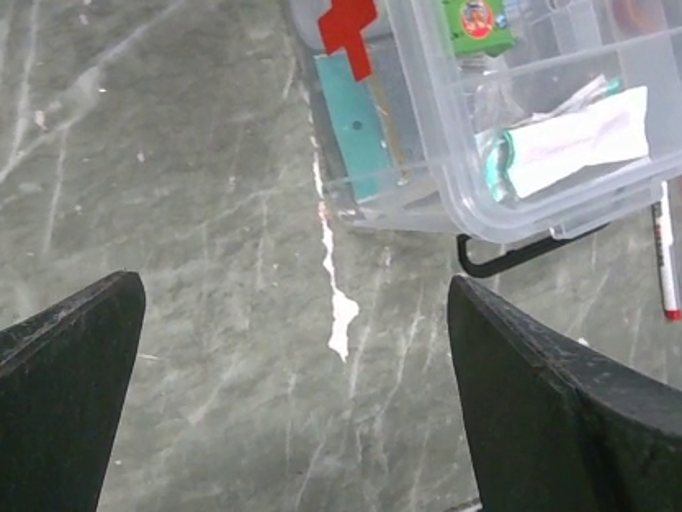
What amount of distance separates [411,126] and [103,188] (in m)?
0.149

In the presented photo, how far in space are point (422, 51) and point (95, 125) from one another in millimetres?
163

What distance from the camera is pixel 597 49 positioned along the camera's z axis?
0.268 m

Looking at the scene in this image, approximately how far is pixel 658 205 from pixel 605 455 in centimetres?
43.6

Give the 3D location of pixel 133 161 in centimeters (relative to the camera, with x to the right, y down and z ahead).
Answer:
(-10.1, -4.6, 30.6)

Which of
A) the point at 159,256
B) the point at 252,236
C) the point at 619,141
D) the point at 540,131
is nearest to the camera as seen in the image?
the point at 540,131

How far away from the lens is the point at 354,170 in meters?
0.325

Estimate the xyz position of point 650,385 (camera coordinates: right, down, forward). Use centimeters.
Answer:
(4.2, 1.7, 8.9)

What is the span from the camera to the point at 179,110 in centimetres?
31.5

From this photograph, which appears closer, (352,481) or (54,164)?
(54,164)

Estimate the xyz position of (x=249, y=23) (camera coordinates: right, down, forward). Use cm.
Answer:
(-4.8, -12.3, 32.9)

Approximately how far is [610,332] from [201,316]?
281 mm

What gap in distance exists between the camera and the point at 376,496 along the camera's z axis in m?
0.370

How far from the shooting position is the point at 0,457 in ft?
0.272

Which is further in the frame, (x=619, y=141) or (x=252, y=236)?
(x=252, y=236)

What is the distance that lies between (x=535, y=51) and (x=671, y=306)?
26.5 cm

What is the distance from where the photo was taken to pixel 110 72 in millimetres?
300

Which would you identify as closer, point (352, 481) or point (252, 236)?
point (252, 236)

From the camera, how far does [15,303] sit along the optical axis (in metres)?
0.287

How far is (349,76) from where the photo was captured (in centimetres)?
29.9

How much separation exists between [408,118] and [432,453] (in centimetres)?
21.1

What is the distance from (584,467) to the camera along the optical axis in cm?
7.7

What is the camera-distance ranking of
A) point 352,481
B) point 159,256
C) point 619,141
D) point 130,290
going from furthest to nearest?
point 352,481 > point 159,256 > point 619,141 > point 130,290
